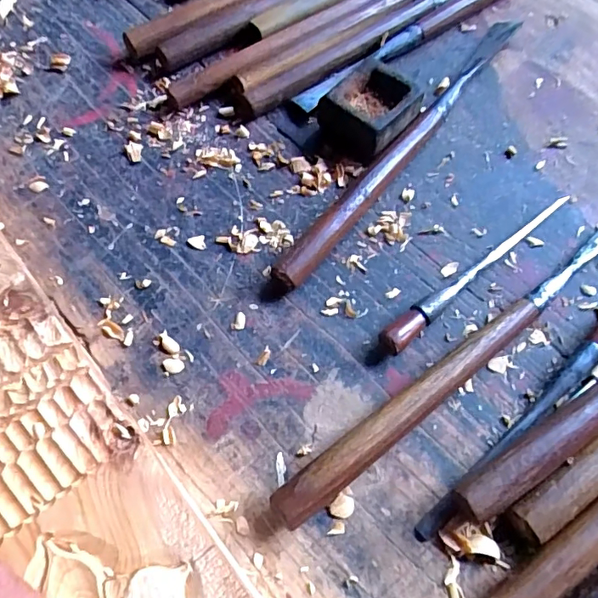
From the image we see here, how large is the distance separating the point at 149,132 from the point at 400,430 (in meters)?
0.241

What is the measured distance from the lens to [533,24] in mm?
364

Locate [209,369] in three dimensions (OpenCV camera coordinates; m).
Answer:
(-0.046, 0.036, 0.262)

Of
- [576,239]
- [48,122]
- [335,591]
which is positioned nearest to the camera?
[335,591]

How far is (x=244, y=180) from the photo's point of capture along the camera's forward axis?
31.7 centimetres

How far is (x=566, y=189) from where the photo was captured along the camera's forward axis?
12.21 inches

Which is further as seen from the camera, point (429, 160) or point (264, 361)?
point (429, 160)

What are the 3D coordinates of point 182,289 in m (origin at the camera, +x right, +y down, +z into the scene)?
(-0.065, -0.005, 0.283)

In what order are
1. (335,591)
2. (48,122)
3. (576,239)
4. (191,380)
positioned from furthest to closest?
1. (48,122)
2. (576,239)
3. (191,380)
4. (335,591)

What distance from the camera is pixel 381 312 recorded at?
27.7 centimetres

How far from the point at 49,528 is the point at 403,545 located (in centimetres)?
14.9

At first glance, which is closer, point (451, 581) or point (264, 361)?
point (451, 581)

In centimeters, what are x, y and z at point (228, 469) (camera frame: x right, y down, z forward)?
(-3.3, 8.0, 24.1)

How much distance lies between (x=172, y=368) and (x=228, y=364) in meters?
0.028

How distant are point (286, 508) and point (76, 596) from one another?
0.086 metres

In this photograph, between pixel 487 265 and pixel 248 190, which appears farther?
pixel 248 190

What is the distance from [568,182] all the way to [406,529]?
0.742ft

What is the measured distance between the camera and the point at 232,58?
34.1 centimetres

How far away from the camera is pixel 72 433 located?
222mm

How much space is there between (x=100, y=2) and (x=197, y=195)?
0.204 metres

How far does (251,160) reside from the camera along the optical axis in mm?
323

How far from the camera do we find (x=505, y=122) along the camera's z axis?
0.332 m

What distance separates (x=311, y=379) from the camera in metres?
0.260
